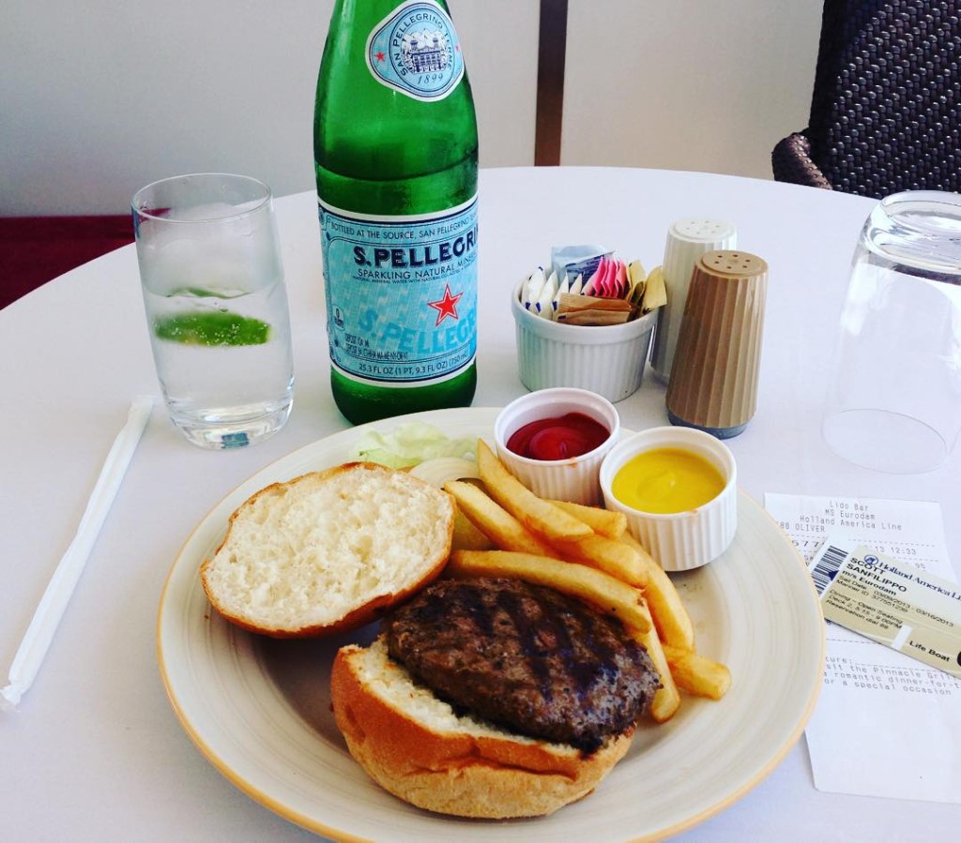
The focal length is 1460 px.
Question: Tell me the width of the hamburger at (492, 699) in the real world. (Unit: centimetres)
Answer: About 11.7 cm, judging by the image.

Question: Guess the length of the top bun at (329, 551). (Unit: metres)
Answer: around 0.109 m

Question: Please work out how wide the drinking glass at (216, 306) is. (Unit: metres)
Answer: About 0.066 m, judging by the image.

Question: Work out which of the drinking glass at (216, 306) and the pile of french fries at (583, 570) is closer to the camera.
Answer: Looks like the pile of french fries.

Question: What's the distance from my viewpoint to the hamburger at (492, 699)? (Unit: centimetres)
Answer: I'd say 51.5 cm.

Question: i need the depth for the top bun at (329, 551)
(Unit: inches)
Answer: The depth is 24.0 in.

